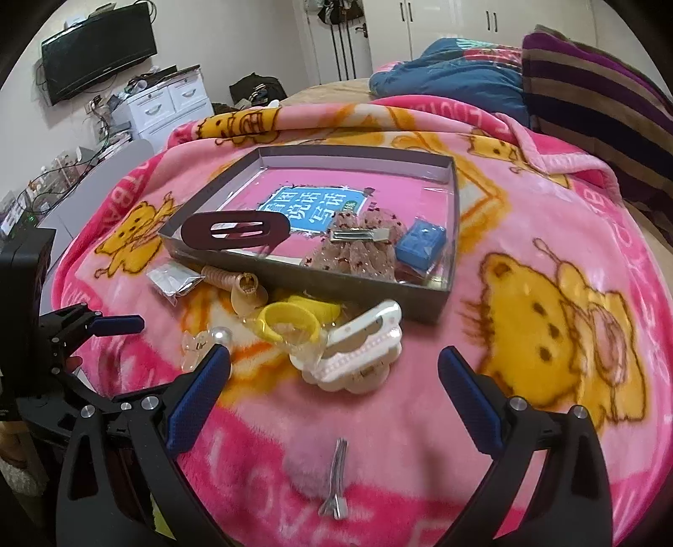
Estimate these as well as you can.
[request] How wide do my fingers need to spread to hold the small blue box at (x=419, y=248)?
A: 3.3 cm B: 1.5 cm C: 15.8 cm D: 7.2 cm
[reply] A
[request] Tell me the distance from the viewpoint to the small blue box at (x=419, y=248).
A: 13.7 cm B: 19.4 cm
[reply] B
